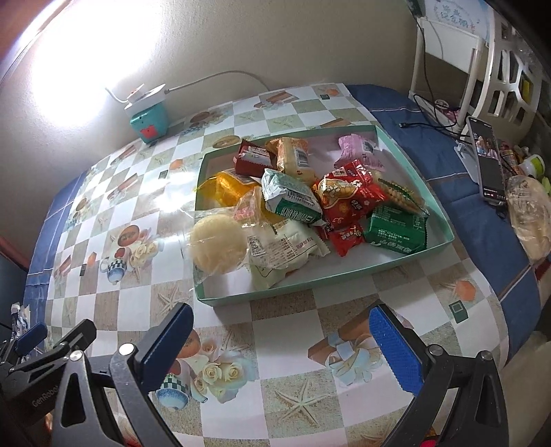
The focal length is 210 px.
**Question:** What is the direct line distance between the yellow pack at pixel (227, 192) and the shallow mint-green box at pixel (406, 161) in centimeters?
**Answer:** 24.7 centimetres

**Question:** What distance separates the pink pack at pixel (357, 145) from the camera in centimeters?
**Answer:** 23.9 centimetres

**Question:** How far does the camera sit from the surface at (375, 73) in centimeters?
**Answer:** 41.1 centimetres

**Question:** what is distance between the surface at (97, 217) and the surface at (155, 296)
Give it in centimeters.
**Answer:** 27.5 centimetres

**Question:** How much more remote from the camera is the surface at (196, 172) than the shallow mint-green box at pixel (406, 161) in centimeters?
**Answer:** 8.0 centimetres

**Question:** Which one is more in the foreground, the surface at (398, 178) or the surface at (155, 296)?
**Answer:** the surface at (155, 296)

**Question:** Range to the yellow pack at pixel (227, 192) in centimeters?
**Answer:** 23.9 centimetres

